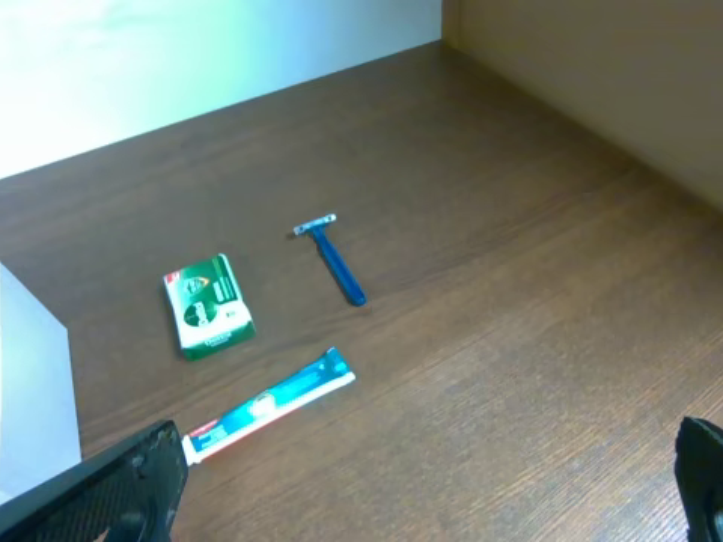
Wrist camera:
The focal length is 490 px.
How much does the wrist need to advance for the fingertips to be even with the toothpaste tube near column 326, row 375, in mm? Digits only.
243

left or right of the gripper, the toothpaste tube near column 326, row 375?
left

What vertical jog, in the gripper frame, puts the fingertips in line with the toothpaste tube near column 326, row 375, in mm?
down by 164

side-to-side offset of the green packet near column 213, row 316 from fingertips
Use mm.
left by 170

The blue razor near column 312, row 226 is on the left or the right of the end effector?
left

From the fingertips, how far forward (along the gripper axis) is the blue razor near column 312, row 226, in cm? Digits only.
39.9

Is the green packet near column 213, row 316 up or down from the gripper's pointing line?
down

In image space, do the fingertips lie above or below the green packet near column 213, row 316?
below

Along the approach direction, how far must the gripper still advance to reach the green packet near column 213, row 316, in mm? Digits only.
276

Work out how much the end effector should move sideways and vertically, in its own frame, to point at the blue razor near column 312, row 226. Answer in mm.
left by 110, down by 96

